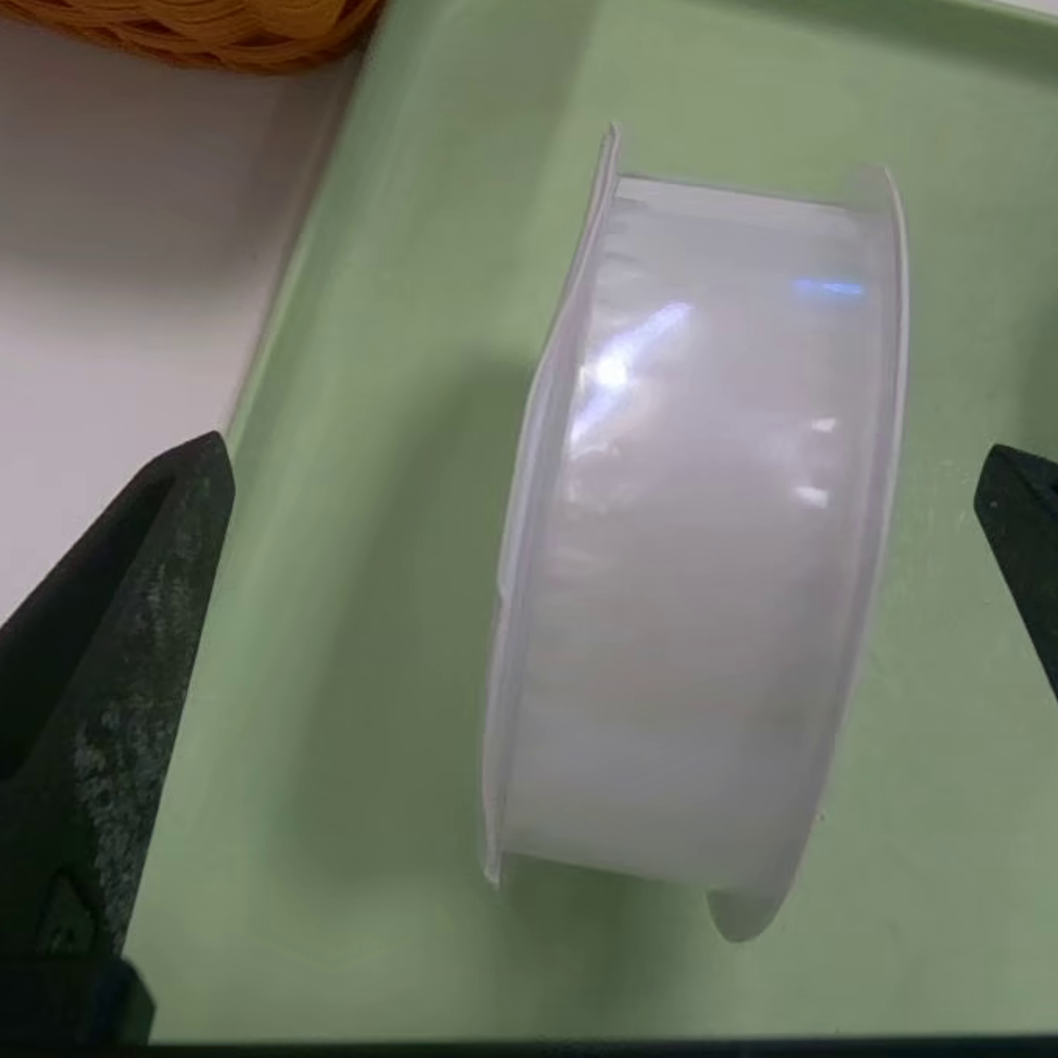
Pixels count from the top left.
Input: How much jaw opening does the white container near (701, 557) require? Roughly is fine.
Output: 37 mm
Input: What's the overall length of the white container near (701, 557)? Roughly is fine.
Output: 82 mm
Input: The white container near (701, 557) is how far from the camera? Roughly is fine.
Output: 98 mm
